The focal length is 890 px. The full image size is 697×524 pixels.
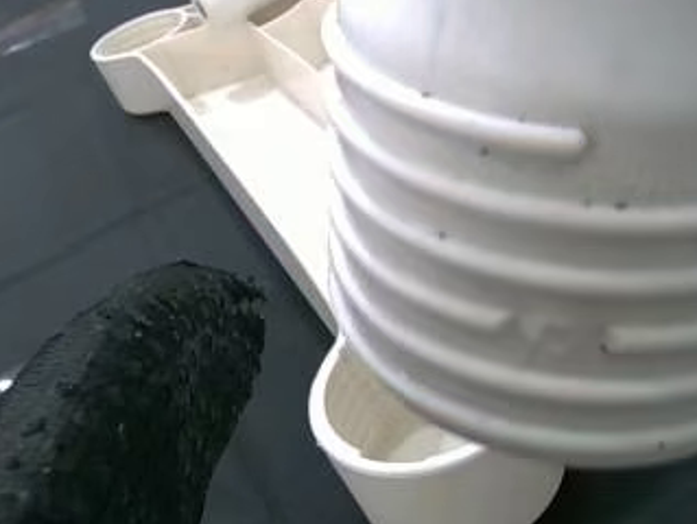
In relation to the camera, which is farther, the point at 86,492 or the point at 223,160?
the point at 223,160

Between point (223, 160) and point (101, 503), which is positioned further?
point (223, 160)

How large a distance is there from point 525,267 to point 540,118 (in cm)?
1.0

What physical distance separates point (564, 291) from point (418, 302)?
0.038 feet

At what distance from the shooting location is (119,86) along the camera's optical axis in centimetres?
47.4

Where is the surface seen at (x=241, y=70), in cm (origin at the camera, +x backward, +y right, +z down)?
(-44.5, -5.2, -9.5)

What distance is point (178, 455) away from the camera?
79 mm

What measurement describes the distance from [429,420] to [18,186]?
43.8cm

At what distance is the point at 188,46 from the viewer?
44.7cm

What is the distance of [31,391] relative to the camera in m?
0.073

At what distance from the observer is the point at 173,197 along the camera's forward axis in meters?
0.400

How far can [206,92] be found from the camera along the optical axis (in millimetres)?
448

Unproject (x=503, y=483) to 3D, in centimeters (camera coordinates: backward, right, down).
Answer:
(-19.7, 3.5, 4.9)

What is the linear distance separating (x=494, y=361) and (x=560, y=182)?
1.6 cm

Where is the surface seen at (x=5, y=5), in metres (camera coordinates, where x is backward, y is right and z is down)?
(-0.784, -0.291, -0.220)

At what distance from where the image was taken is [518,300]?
63mm

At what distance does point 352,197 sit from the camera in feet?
0.230

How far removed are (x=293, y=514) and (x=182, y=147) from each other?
24.2 centimetres

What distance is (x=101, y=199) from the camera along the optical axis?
42.6 centimetres

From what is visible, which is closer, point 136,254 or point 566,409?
point 566,409
